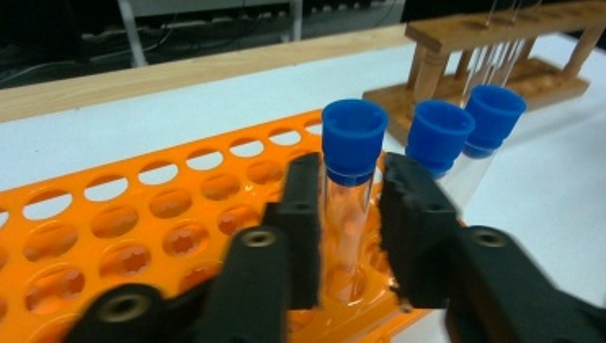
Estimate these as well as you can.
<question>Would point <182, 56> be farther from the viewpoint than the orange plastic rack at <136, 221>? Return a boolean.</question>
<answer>true</answer>
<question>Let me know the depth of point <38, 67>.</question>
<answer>about 159.0 centimetres</answer>
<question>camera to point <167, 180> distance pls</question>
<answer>about 18.2 centimetres</answer>
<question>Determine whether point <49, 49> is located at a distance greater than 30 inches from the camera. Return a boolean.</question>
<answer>true</answer>
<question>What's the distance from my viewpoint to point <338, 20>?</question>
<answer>about 228.3 centimetres</answer>
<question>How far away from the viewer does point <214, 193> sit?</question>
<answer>about 16.6 centimetres</answer>
